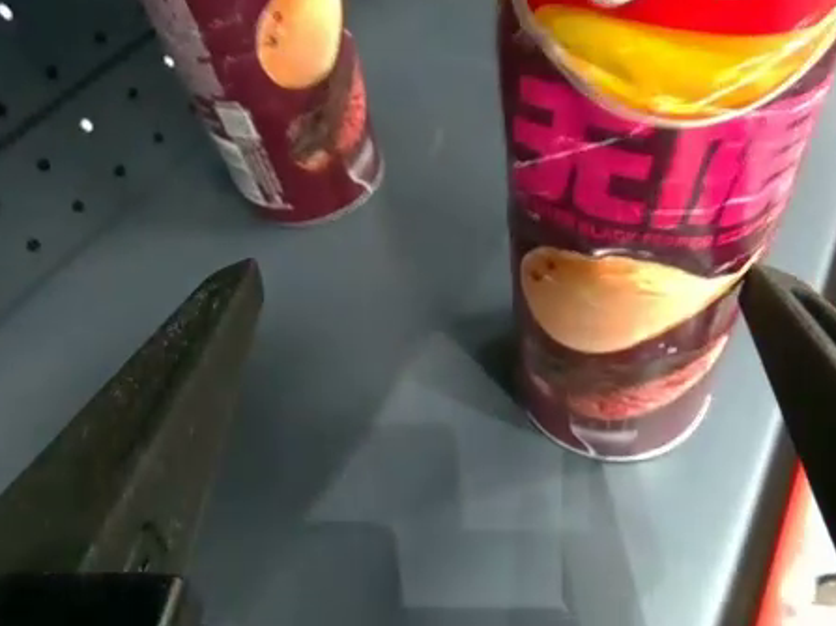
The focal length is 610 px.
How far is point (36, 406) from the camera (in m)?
0.230
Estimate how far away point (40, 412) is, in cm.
22.9
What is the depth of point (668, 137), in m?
0.092
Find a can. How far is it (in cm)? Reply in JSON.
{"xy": [259, 45], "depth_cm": 19.6}
